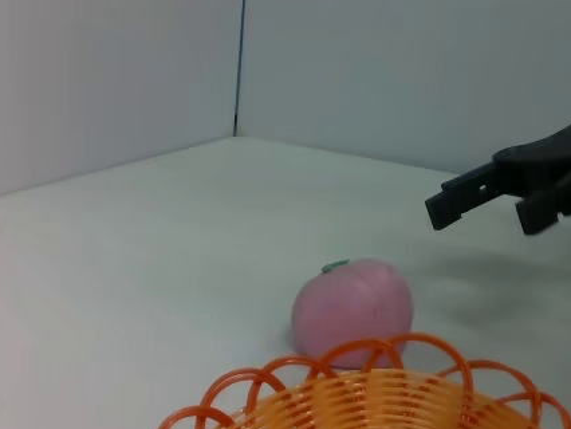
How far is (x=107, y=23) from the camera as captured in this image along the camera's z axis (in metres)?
0.667

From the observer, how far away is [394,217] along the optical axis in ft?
2.137

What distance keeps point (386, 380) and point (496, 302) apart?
19.1 cm

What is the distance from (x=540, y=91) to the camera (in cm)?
77.8

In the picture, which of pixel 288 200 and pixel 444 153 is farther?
pixel 444 153

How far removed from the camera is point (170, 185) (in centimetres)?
68.2

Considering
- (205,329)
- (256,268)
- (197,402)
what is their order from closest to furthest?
1. (197,402)
2. (205,329)
3. (256,268)

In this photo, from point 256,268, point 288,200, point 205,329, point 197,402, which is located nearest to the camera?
point 197,402

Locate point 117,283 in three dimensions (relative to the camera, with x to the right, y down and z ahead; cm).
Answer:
(-9.7, 4.0, 47.4)

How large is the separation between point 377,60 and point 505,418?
551 mm

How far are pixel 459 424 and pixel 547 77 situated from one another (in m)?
0.528

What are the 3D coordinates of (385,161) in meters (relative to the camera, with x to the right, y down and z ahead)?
(0.103, -0.055, 0.842)

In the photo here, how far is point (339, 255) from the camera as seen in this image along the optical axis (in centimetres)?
55.4

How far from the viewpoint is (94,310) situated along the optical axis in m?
0.435

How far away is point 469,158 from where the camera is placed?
0.814 metres

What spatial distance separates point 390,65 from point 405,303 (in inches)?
18.15

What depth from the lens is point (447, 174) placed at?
0.813 meters

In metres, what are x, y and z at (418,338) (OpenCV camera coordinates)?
(0.056, 0.052, 0.338)

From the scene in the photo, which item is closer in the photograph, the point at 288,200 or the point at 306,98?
the point at 288,200

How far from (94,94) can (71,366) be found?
345 millimetres

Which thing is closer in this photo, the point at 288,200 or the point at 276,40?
the point at 288,200

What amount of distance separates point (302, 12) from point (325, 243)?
1.100 feet

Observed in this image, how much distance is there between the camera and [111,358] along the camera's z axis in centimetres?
38.5
